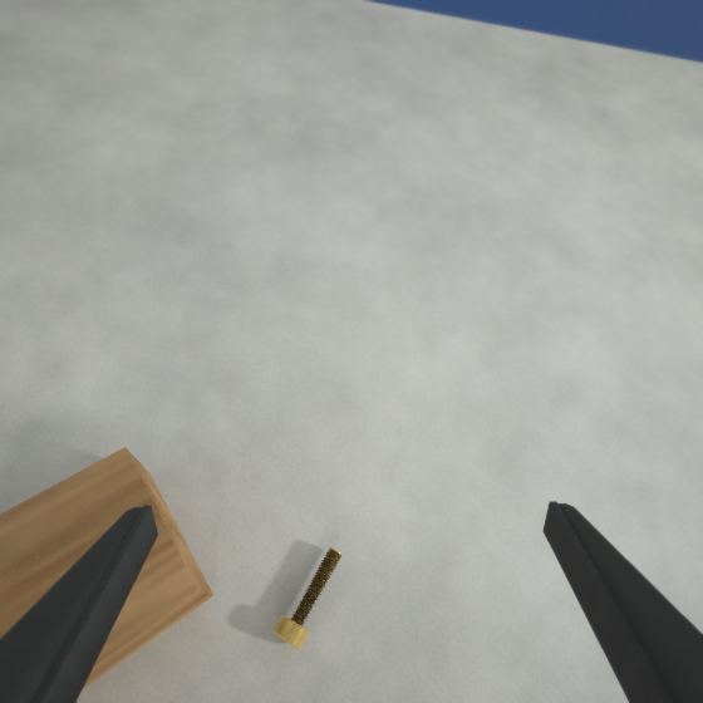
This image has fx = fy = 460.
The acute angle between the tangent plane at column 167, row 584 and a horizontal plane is 0 degrees.
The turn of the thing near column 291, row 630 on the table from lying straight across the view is 60 degrees.
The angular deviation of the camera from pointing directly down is 30 degrees.
